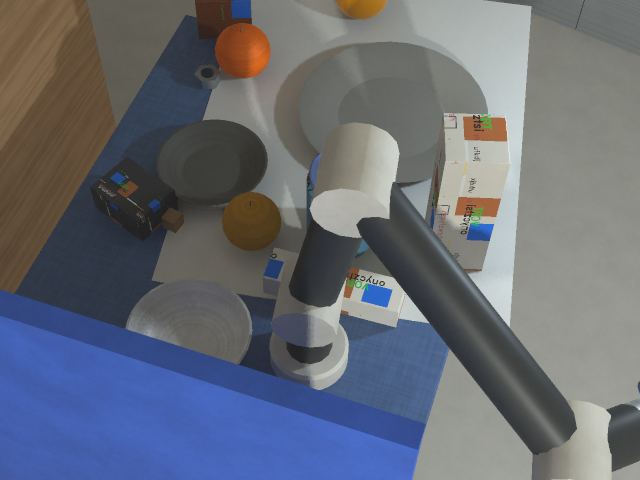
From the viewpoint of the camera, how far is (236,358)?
1.141 m

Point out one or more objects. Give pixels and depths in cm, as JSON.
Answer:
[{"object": "box", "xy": [133, 198], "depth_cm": 124.3}, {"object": "bowl", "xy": [195, 318], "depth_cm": 119.1}]

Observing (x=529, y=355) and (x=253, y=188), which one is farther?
(x=253, y=188)

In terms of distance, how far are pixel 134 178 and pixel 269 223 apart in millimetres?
192

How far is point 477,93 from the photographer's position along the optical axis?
4.560 feet

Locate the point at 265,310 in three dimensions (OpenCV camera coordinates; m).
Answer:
(-0.067, 0.086, 1.204)

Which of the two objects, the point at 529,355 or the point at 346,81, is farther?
the point at 346,81

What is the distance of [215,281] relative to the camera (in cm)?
117.6

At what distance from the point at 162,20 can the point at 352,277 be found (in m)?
1.544

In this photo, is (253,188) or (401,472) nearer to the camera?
(401,472)

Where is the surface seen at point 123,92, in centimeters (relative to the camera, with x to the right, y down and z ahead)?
(-47.6, -35.7, 239.0)

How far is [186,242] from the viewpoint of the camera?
125.9 cm

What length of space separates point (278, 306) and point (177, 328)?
0.199 metres

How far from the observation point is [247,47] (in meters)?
1.370

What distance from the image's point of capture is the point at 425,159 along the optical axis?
1.332m

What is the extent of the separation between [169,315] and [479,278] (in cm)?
38.6

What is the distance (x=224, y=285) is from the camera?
1.173 metres

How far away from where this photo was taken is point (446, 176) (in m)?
1.088
